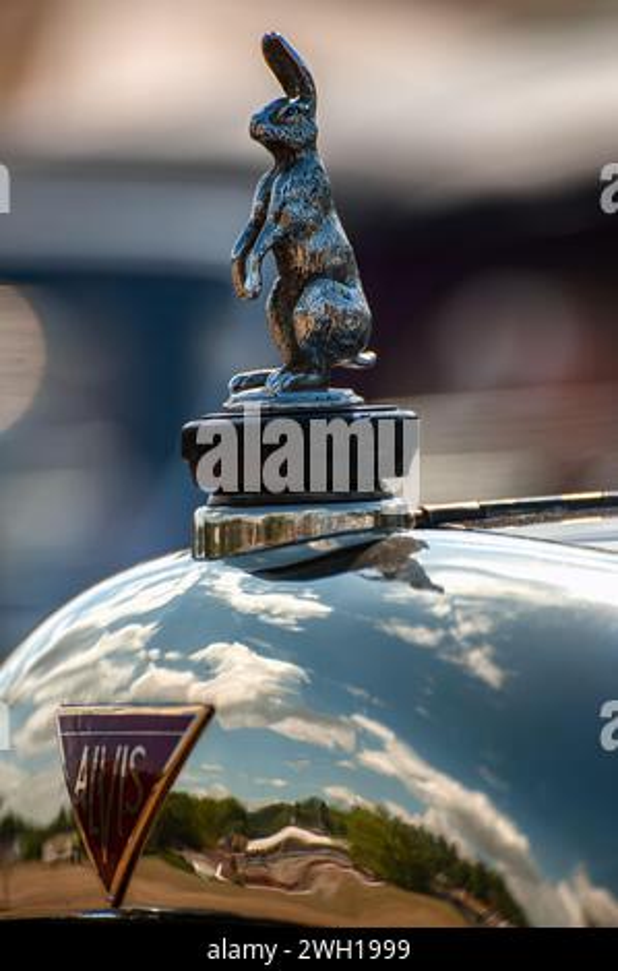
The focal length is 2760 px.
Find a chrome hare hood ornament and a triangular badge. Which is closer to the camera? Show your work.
Chrome hare hood ornament: pixel (300, 244), depth ~ 88.6 cm
Triangular badge: pixel (122, 775), depth ~ 79.4 cm
Compare the depths: 79.4 < 88.6
Answer: triangular badge
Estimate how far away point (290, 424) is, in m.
0.851
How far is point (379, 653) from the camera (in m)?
0.782
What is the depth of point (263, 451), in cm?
84.9
